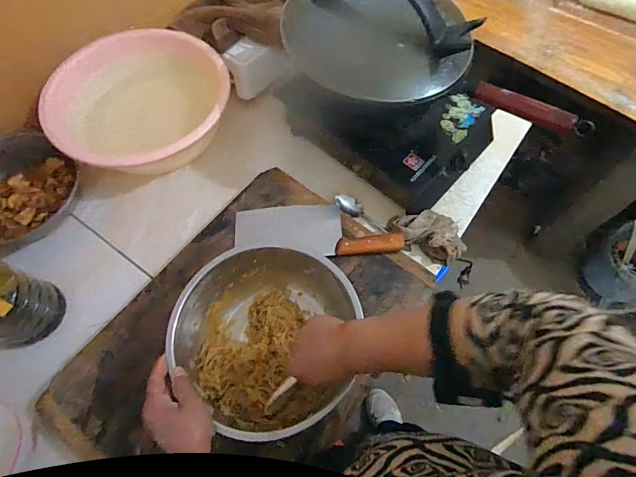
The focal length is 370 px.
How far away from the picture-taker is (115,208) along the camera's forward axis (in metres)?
0.762

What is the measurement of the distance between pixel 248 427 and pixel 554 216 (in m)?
1.305

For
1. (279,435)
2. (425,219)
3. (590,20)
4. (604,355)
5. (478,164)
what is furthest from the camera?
(590,20)

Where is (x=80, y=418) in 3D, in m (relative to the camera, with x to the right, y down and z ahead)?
(-0.347, 0.265, 0.574)

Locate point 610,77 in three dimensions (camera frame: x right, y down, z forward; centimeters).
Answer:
(76.8, -42.2, 93.2)

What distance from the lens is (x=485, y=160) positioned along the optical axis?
2.560 feet

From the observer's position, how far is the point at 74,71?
74.8cm

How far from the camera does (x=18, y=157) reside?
778 mm

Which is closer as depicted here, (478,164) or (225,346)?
(225,346)

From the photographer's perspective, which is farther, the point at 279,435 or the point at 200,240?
the point at 200,240

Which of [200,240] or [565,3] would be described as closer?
[200,240]

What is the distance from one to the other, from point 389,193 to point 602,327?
1.679 ft

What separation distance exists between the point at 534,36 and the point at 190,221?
1.032 m

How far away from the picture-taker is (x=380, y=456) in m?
0.292

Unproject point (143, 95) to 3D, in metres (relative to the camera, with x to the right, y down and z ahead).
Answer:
(-0.394, -0.324, 0.878)

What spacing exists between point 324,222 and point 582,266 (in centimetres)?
111.5

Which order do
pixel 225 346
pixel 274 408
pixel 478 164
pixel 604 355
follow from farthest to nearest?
pixel 478 164 → pixel 225 346 → pixel 274 408 → pixel 604 355

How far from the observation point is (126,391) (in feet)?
1.976

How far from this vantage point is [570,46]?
97.6cm

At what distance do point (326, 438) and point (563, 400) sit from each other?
0.403 metres

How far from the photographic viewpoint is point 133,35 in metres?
0.827

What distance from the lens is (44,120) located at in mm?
719

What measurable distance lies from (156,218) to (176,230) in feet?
0.153
